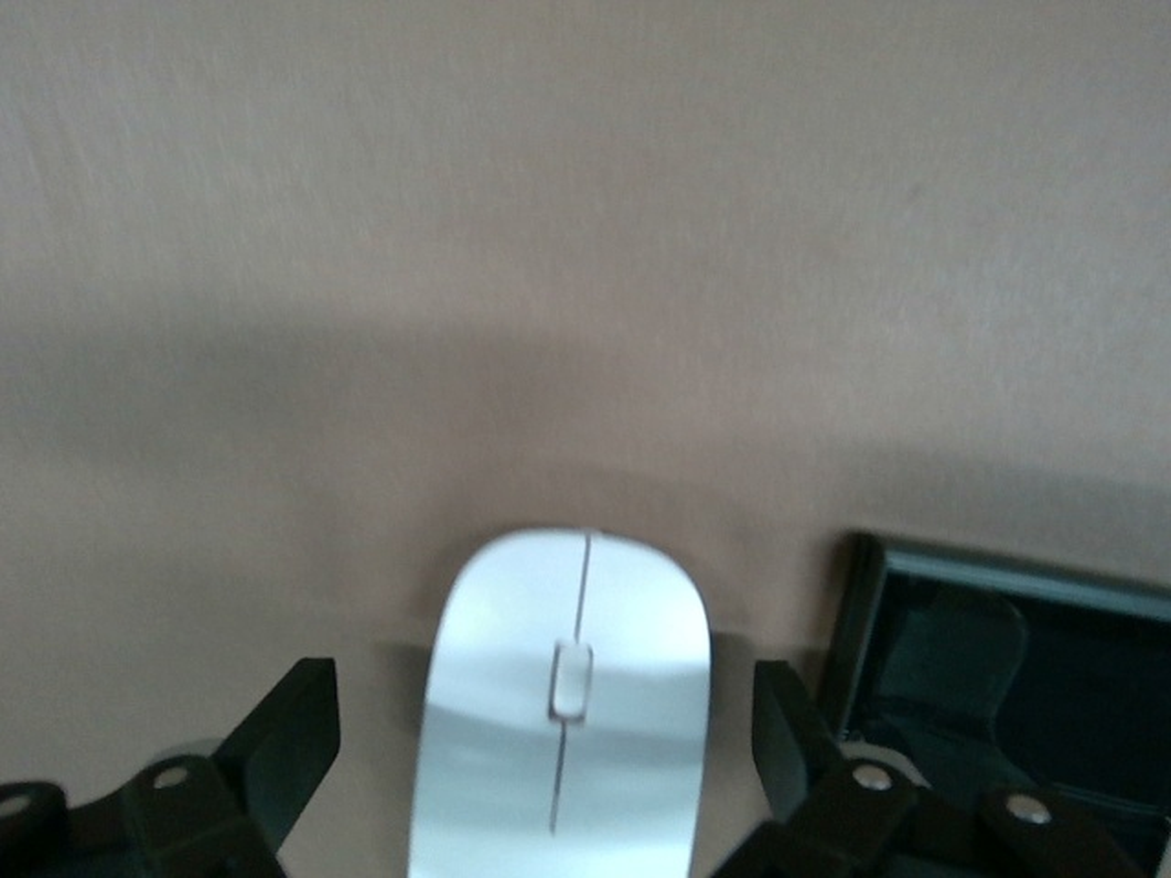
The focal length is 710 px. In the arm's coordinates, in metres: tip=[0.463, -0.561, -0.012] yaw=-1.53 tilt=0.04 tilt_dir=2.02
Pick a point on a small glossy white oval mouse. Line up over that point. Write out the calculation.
Small glossy white oval mouse: at (562, 714)
Going straight down, the gripper lands at: (546, 714)
Offset right in the picture: about 0.007 m
Offset up in the picture: about 0.016 m
Picture right, in the arm's axes = (cos(yaw), sin(yaw)) = (cos(-1.53), sin(-1.53)) = (0.041, -0.999)
Picture up, in the arm's axes = (-sin(yaw), cos(yaw)) = (0.999, 0.041)
Move = offset right * picture right + offset up * picture up = 0.007 * (0.041, -0.999) + 0.016 * (0.999, 0.041) = (0.016, -0.006) m
Target = tip + move = (0.463, -0.561) + (0.016, -0.006) = (0.479, -0.567) m
Distance to move = sqrt(0.016^2 + (-0.006)^2) = 0.017 m
Lined up before the move (within 0.02 m)? 0.017 < 0.02, so yes
